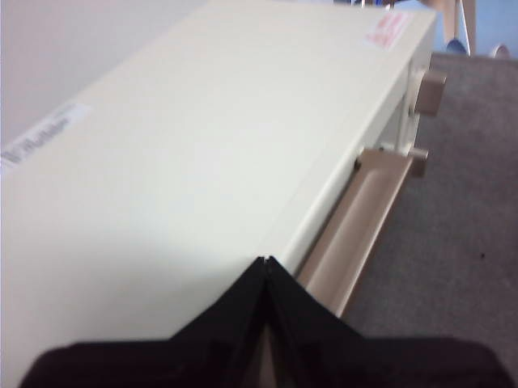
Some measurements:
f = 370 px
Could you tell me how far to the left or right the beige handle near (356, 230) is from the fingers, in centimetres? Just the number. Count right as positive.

+4.1

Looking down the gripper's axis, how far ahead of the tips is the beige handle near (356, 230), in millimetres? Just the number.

48

